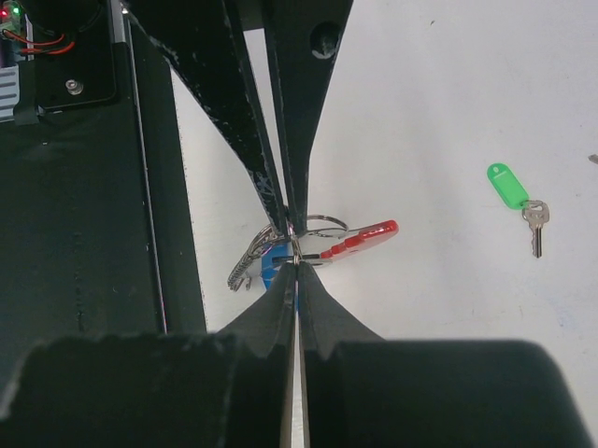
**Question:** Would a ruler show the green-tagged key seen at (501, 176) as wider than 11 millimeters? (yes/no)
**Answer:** Yes.

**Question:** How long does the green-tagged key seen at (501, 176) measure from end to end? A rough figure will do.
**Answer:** ~48 millimeters.

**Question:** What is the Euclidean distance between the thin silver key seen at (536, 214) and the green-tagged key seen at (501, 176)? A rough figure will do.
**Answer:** ~47 millimeters.

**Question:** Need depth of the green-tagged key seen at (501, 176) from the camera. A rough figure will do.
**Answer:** ~337 millimeters.

